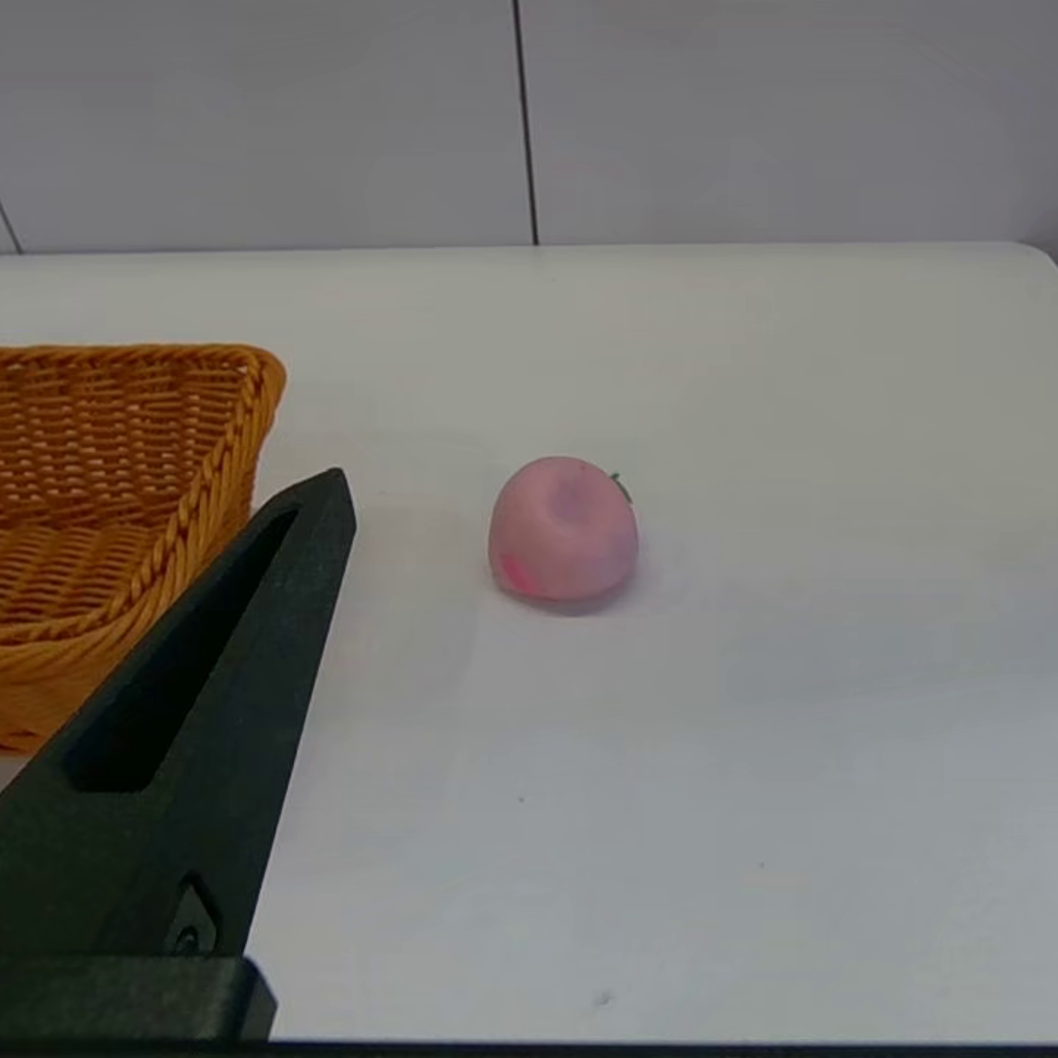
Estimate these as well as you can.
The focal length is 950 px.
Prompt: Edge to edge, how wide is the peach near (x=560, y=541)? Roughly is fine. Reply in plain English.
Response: Just about 58 millimetres.

